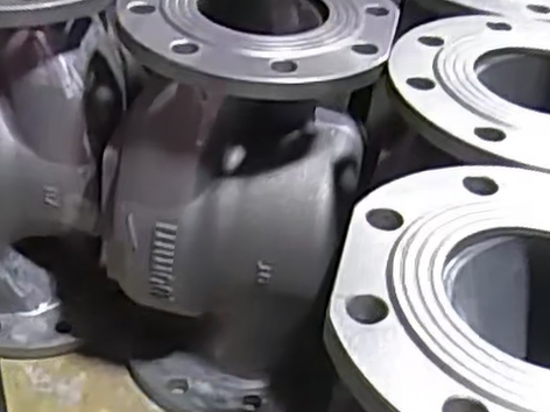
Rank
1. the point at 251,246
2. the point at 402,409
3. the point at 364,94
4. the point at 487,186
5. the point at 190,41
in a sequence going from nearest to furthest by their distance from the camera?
1. the point at 402,409
2. the point at 487,186
3. the point at 190,41
4. the point at 251,246
5. the point at 364,94

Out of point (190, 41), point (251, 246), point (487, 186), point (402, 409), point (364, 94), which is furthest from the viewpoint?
point (364, 94)

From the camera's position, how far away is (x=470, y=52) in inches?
23.66

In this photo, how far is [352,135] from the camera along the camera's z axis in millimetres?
680

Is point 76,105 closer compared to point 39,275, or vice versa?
point 76,105

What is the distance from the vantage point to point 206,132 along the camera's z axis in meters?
0.628

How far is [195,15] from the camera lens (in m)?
0.606

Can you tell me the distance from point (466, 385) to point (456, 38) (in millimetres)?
331

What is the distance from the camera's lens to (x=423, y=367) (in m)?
0.362

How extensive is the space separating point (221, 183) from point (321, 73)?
13.3 cm

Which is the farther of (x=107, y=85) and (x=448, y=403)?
(x=107, y=85)

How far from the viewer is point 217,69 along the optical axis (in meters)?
0.560

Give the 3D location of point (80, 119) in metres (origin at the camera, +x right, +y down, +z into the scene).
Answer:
(-0.161, -0.072, 0.705)

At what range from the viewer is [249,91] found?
55.8 centimetres

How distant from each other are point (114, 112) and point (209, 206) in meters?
0.134

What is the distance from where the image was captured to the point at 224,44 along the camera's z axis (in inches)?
23.21

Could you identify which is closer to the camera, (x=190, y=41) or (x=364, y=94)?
(x=190, y=41)

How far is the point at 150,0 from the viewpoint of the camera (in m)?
0.616

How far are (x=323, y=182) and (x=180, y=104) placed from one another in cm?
12.5

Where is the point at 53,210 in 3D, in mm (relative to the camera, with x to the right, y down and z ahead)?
(-193, 3, 741)

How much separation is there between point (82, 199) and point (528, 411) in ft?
1.586

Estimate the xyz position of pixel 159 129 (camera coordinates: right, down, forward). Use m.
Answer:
(-0.087, -0.057, 0.636)

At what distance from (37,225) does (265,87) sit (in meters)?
0.306
